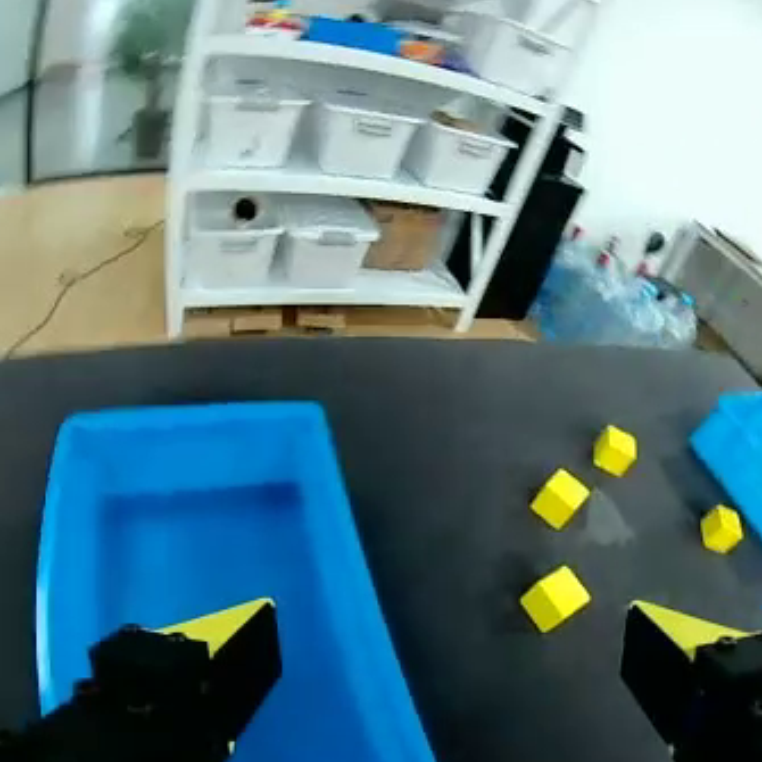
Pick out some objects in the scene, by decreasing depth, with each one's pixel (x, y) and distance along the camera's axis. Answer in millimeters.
1. clear plastic bag: [585, 296]; 1894 mm
2. brown cardboard box: [408, 239]; 1684 mm
3. brown cardboard box: [310, 319]; 1614 mm
4. white plastic storage bin: [326, 239]; 1381 mm
5. white plastic storage bin: [444, 155]; 1344 mm
6. white plastic storage bin: [219, 251]; 1258 mm
7. white plastic storage bin: [358, 133]; 1189 mm
8. white plastic storage bin: [508, 53]; 1129 mm
9. white plastic storage bin: [249, 121]; 1044 mm
10. small blue plastic basket: [383, 39]; 1012 mm
11. yellow cube: [615, 449]; 441 mm
12. yellow cube: [722, 528]; 410 mm
13. yellow cube: [558, 501]; 373 mm
14. yellow cube: [558, 594]; 306 mm

